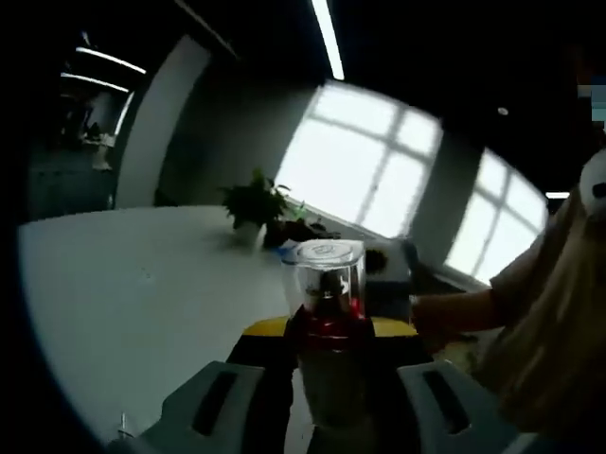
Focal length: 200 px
foreground pick, the potted plant at [256, 206] vs point [235, 143]: potted plant at [256, 206]
d_depth(point [314, 81], point [175, 292]) (cm): 167
range to point [371, 243] (cm): 22
point [282, 161] depth (cm): 234
the potted plant at [256, 206]–point [357, 191] distance (cm): 157
lens-to-point [357, 191] distance (cm): 229
lens-to-point [244, 132] distance (cm): 233
